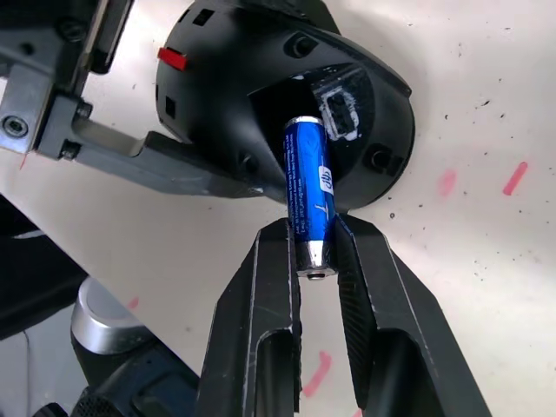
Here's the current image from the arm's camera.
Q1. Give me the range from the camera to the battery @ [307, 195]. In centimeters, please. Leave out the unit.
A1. 9.6

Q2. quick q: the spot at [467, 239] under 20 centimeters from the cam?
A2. yes

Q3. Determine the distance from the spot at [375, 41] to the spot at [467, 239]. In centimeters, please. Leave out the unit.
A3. 8.0

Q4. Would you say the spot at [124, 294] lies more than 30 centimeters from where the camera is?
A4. no

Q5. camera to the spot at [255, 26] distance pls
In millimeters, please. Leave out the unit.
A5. 108

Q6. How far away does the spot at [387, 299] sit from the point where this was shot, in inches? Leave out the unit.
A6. 2.5

